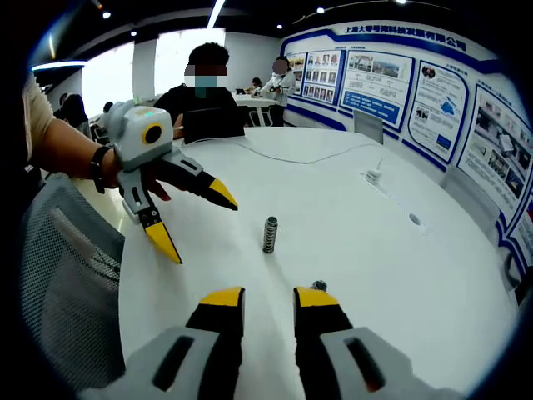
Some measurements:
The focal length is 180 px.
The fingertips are 0.07m off the tabletop.
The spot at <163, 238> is 0.06m above the tabletop.
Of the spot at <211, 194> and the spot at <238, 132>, the spot at <211, 194> is higher.
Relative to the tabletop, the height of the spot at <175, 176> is 0.08m.
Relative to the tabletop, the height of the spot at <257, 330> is 0.00m.
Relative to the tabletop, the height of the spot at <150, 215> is 0.08m.
